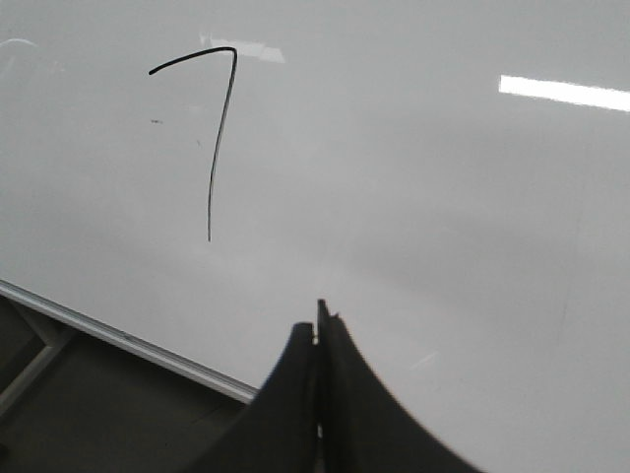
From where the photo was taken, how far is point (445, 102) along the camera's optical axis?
1.050 feet

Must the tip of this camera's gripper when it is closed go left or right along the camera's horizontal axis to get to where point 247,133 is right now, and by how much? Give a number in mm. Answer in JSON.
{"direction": "left", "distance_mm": 55}

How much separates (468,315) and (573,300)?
0.063 metres

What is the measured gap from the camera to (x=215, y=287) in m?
0.411

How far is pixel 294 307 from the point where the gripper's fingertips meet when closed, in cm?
26.5

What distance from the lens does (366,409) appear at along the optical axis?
7.6 centimetres

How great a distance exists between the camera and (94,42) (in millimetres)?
437

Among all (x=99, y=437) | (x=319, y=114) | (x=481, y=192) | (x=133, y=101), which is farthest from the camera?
(x=99, y=437)

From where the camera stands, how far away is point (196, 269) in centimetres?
41.8

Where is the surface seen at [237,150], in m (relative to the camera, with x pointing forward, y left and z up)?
(0.398, 0.061, 0.061)

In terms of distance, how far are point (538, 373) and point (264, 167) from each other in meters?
0.243

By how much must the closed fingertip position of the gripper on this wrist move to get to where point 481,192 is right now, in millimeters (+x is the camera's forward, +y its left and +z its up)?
(199, -107, 53)

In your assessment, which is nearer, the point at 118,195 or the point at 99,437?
the point at 118,195

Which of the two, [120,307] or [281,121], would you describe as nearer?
[281,121]

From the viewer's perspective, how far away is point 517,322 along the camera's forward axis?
0.314 metres

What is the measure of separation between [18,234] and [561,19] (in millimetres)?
503

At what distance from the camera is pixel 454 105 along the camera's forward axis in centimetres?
31.8

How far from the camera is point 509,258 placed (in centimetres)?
31.2

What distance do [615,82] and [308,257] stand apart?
226 millimetres

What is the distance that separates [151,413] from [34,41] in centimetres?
89.7

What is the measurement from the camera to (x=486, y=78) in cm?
30.7

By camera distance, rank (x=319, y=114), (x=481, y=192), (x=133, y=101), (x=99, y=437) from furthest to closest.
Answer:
(x=99, y=437) → (x=133, y=101) → (x=319, y=114) → (x=481, y=192)

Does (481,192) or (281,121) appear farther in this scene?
(281,121)

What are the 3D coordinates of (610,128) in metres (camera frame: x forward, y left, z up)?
(0.283, -0.173, 0.056)

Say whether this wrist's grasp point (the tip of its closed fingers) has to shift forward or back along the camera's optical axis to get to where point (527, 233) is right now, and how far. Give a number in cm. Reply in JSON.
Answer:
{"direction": "forward", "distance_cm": 19.0}

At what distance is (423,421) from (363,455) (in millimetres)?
298

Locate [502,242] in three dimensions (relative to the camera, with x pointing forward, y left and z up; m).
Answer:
(0.313, -0.122, -0.011)
